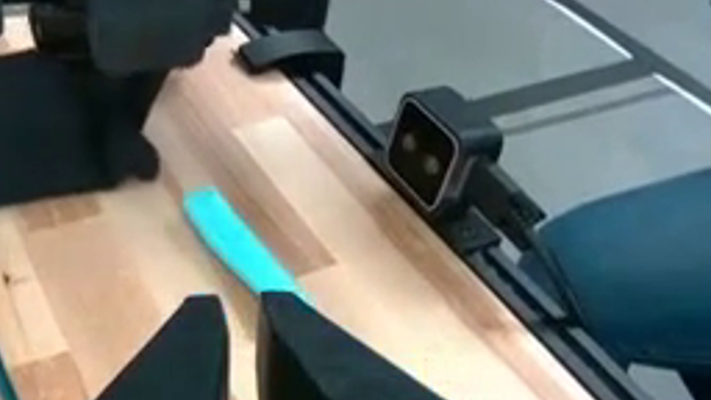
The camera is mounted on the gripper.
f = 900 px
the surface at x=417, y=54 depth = 235 centimeters.
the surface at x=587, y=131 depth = 219 centimeters.
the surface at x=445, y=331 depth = 41 centimeters.
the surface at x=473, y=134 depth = 43 centimeters.
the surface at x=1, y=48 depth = 52 centimeters.
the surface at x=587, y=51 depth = 247 centimeters.
